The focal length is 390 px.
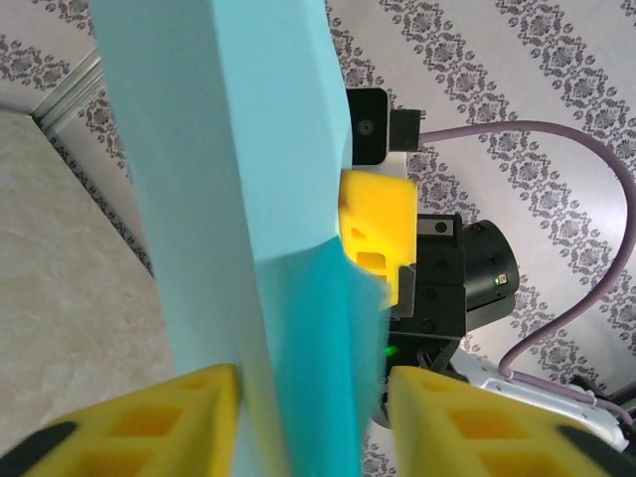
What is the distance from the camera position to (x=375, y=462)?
73.3 cm

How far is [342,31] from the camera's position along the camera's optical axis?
2.014 feet

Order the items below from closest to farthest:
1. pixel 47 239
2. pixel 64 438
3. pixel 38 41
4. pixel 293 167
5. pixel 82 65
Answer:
1. pixel 64 438
2. pixel 293 167
3. pixel 47 239
4. pixel 38 41
5. pixel 82 65

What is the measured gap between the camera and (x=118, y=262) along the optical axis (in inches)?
24.26

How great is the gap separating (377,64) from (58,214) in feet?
1.75

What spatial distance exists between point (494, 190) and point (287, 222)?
1.973 ft

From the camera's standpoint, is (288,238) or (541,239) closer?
(288,238)

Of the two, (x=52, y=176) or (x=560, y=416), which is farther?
(x=52, y=176)

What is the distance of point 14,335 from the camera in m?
0.40

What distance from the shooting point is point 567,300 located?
0.63 m

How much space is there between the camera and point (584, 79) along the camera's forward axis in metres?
0.58

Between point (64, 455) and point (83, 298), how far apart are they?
0.53 m

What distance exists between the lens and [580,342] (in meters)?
0.64

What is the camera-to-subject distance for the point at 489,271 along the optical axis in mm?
258

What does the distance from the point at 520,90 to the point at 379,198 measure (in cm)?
58.7

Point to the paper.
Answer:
[228,200]

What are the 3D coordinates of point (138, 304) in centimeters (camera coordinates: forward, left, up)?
(59.4, 26.4, -9.6)

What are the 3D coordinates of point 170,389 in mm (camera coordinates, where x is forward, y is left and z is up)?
(77, 28, -29)
